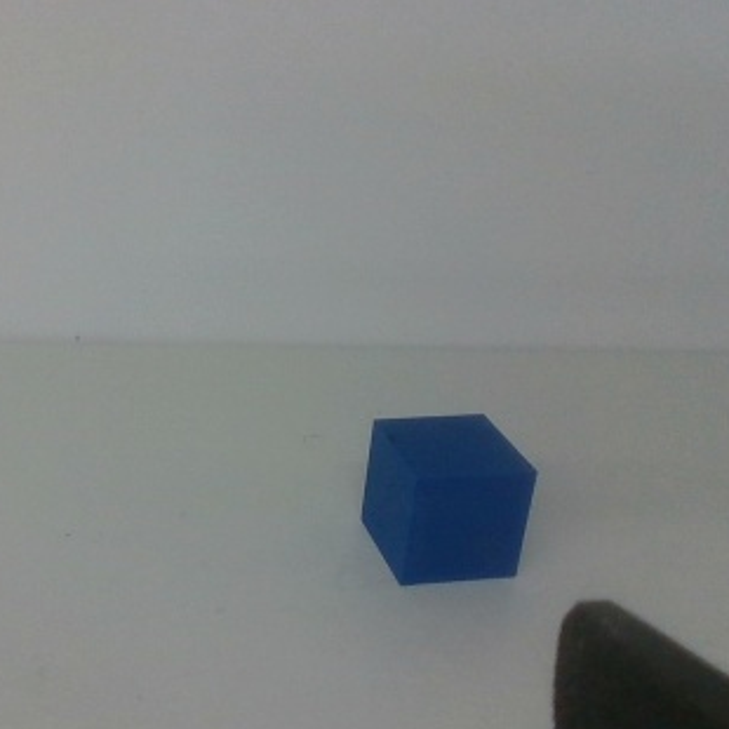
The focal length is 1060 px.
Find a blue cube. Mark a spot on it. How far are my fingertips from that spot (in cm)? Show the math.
Where the fingertips would meet: pixel (244, 698), depth ≈ 11.9 cm
Blue cube: pixel (450, 497), depth ≈ 42.2 cm
Forward = object depth − fingertip depth = 42.2 − 11.9 = 30.3 cm
Right of the fingertips ≈ 9.2 cm
Down from the fingertips ≈ -0.1 cm
Total distance = √(forward² + right² + down²) = √(30.3² + 9.2² + (-0.1)²) = 31.7 cm
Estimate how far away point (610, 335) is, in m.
0.68
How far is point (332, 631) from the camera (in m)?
0.42
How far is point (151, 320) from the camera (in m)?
0.67
